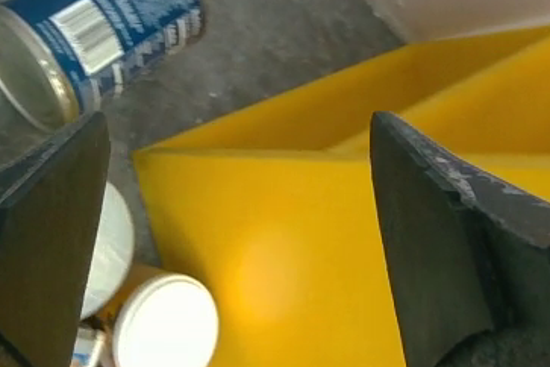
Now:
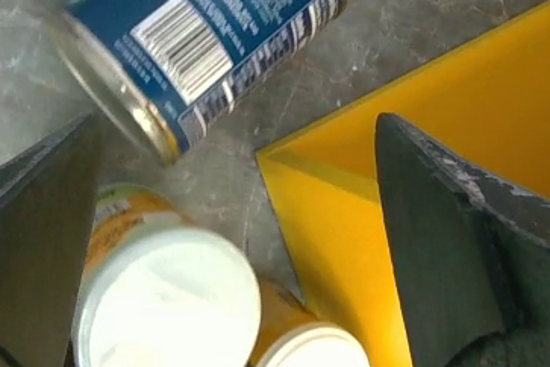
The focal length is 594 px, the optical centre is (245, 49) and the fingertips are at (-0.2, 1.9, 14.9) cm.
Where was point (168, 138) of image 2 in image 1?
[72, 101]
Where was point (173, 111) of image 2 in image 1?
[77, 78]
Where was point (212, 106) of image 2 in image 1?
[105, 83]
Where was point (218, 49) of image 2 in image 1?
[113, 39]
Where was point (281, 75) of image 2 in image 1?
[154, 90]
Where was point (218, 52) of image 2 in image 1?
[113, 41]
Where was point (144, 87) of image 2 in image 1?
[58, 57]
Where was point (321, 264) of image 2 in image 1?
[180, 236]
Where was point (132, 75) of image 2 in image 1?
[50, 47]
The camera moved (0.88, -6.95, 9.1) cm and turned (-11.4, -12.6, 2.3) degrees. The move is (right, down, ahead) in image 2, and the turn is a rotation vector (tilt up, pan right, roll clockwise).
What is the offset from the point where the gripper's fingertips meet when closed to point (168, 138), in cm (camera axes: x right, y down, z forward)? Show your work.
Same point in image 1: (72, 101)
Lens distortion: small
Corrected for the turn = (72, 101) rotated by (11.4, 12.6, -2.3) degrees = (207, -14)
Shift in y = -14 - 138 = -152 px
Pixels from centre = -14 - 49 = -63 px
Depth = (focal length × move down - pixels from centre × move ahead) / shift = (594 × (-6.95) - (-63) × 9.1) / (-152) = (-4128.3 - (-573.3)) / (-152) = -3555 / (-152) = 23.4 cm
Right of the camera = (x - centre x) × depth / focal length = (168 - 245) × 23.4 / 594 = -3.0 cm
Down from the camera = (y - centre y) × depth / focal length = (138 - 49) × 23.4 / 594 = 3.5 cm
Offset = (right, down, depth) - fingertips = (-3.0, 3.5, 23.4) - (-0.2, 1.9, 14.9) = (-2.8, 1.6, 8.5) cm
Is that point where the fingertips would close? no
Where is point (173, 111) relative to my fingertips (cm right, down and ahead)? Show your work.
Same point in image 1: (77, 78)
Lens distortion: small
Corrected for the turn = (77, 78) rotated by (11.4, 12.6, -2.3) degrees = (210, -36)
Shift in y = -36 - 111 = -147 px
Pixels from centre = -36 - 49 = -85 px
Depth = (focal length × move down - pixels from centre × move ahead) / shift = (594 × (-6.95) - (-85) × 9.1) / (-147) = (-4128.3 - (-773.5)) / (-147) = -3354.8 / (-147) = 22.8 cm
Right of the camera = (x - centre x) × depth / focal length = (173 - 245) × 22.8 / 594 = -2.8 cm
Down from the camera = (y - centre y) × depth / focal length = (111 - 49) × 22.8 / 594 = 2.4 cm
Offset = (right, down, depth) - fingertips = (-2.8, 2.4, 22.8) - (-0.2, 1.9, 14.9) = (-2.6, 0.5, 7.9) cm
Is that point where the fingertips would close? no
